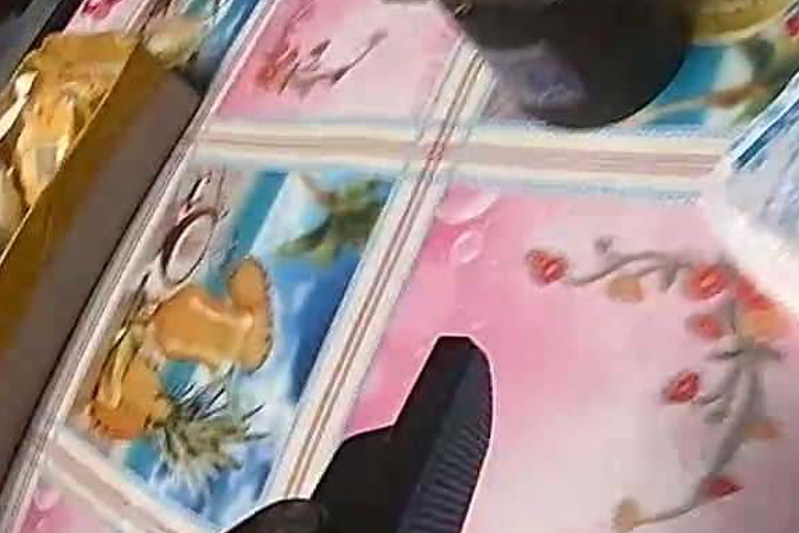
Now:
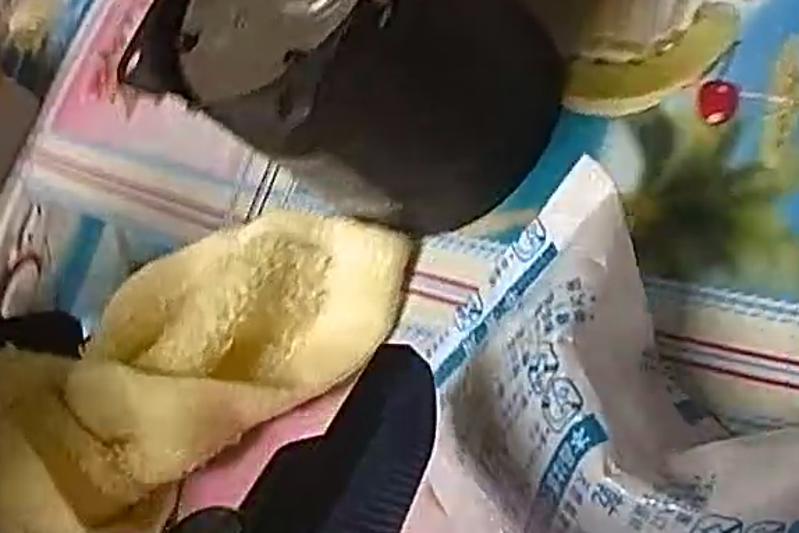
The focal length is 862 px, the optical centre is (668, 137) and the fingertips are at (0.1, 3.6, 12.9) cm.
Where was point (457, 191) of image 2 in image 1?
[621, 93]
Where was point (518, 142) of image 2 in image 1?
[660, 67]
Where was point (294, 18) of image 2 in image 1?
out of view
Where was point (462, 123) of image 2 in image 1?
[629, 46]
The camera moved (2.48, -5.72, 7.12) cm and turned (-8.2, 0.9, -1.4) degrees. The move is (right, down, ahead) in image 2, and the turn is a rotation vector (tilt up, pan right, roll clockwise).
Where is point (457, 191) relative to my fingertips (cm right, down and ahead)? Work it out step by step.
Same point in image 1: (621, 93)
Lens distortion: small
Corrected for the turn = (621, 93) rotated by (8.2, -0.9, 1.4) degrees = (609, -34)
Shift in y = -34 − 191 = -225 px
Pixels from centre = -34 − 137 = -171 px
Depth = (focal length × move down − pixels from centre × move ahead) ÷ shift = (862 × (-5.72) − (-171) × 7.12) ÷ (-225) = (-4930.64 − (-1217.52)) ÷ (-225) = -3713.12 ÷ (-225) = 16.5 cm
Right of the camera = (x − centre x) × depth ÷ focal length = (457 − 668) × 16.5 ÷ 862 = -4.0 cm
Down from the camera = (y − centre y) × depth ÷ focal length = (191 − 137) × 16.5 ÷ 862 = 1.0 cm
Offset = (right, down, depth) − fingertips = (-4.0, 1.0, 16.5) − (0.1, 3.6, 12.9) = (-4.1, -2.6, 3.6) cm
Between the fingers? no
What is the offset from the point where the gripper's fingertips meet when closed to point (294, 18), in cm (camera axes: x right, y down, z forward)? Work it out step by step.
Same point in image 1: out of view, so can't triangulate
Estimated depth ≈ 12.6 cm
Right of the camera ≈ -5.9 cm
Down from the camera ≈ -1.9 cm
Offset = (right, down, depth) − fingertips = (-5.9, -1.9, 12.6) − (0.1, 3.6, 12.9) = (-6.0, -5.5, -0.3) cm
Between the fingers? no
